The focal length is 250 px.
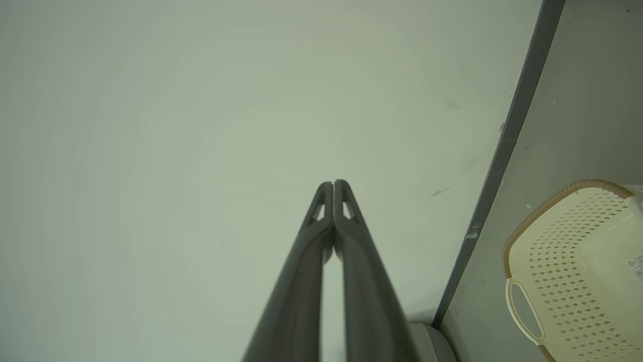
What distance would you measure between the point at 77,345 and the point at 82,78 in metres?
1.242

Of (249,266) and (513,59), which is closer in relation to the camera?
(513,59)

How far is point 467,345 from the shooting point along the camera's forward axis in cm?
91.4

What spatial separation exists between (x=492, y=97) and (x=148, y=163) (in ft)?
2.510

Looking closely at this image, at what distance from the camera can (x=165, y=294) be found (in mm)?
836

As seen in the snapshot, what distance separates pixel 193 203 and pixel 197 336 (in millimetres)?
776

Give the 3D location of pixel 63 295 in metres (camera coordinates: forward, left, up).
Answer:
(0.793, 0.875, -0.400)

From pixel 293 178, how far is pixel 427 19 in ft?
1.376

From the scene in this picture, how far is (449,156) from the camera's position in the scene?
1.997 ft

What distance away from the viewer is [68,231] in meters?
0.630

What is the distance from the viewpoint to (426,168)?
625 millimetres

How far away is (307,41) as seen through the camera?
0.439m

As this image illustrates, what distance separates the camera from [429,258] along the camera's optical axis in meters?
0.852

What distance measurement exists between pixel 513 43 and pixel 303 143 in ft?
1.505

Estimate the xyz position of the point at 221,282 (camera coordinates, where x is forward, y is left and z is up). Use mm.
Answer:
(816, 328, -345)

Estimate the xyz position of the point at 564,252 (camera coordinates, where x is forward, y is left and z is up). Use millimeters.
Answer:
(445, -458, -140)

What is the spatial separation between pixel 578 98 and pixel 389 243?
1.849ft

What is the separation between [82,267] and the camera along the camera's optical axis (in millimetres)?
716

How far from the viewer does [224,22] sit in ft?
1.351

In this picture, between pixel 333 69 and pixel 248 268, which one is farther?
pixel 248 268

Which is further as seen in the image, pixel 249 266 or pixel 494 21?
pixel 249 266
